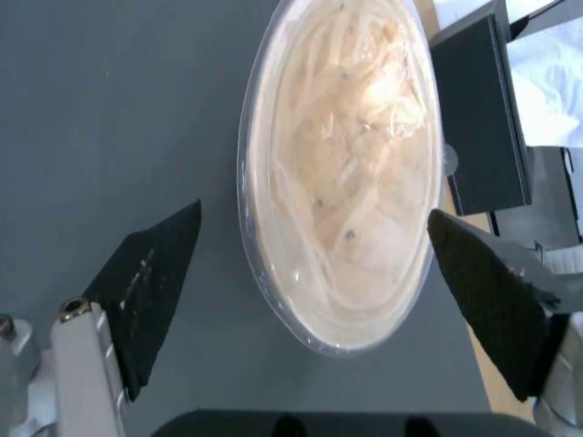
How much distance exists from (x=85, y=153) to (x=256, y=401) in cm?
13.3

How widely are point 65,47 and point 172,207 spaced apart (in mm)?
69

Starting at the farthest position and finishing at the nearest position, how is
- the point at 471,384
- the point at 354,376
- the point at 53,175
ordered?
the point at 471,384, the point at 354,376, the point at 53,175

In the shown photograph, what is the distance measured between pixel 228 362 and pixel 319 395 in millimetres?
78

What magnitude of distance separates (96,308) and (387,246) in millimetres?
169

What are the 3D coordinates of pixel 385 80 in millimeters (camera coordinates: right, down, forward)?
(71, -77, 216)

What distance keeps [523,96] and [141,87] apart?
453 millimetres

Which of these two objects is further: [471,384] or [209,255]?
[471,384]

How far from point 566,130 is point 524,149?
5.3 cm

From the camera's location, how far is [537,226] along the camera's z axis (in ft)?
7.266

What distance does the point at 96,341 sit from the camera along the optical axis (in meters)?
0.066

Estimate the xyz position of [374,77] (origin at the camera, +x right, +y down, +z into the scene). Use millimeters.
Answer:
(63, -78, 214)

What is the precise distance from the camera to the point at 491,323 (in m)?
0.093

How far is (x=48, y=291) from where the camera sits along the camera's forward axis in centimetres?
11.7

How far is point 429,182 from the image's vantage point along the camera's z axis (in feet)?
0.728

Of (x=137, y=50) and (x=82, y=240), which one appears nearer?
(x=82, y=240)

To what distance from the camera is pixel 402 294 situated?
17.6 cm

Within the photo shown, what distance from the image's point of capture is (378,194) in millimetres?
218

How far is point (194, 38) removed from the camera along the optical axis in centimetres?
17.2

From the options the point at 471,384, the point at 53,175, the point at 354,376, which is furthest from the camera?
the point at 471,384

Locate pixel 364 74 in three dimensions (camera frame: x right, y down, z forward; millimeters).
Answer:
(54, -78, 210)

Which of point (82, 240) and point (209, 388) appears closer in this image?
point (82, 240)

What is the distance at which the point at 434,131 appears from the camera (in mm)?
226
